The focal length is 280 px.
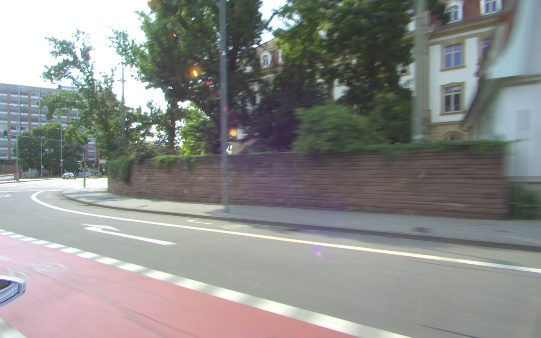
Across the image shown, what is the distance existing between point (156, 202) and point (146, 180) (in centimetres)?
309

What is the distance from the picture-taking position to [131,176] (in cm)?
1871

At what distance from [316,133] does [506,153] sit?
245 inches

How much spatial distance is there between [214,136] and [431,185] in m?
12.1

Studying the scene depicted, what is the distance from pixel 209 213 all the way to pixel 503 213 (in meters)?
9.93

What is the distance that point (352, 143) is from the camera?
1106cm

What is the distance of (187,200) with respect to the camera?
15.2 metres

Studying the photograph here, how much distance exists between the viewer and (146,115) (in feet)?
94.8

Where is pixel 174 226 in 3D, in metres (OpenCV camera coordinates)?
(-3.04, 1.58, 8.71)

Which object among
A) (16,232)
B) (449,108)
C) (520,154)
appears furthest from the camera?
(449,108)

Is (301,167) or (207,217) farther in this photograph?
(301,167)

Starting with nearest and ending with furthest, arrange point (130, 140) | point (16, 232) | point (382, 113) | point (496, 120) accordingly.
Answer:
point (16, 232), point (496, 120), point (382, 113), point (130, 140)

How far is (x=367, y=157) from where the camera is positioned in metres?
10.4

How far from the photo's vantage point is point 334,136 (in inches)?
430

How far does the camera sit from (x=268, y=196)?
12.6 meters

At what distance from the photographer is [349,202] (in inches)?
425

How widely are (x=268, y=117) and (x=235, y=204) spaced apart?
479 cm

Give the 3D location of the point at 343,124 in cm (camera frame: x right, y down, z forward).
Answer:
(291, -190, 1104)

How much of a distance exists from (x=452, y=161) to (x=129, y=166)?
18212 millimetres

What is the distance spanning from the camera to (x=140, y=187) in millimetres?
17941

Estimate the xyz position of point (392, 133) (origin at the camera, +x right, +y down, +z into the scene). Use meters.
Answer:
(6.06, -1.95, 13.73)

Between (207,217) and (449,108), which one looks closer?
(207,217)

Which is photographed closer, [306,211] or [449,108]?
[306,211]
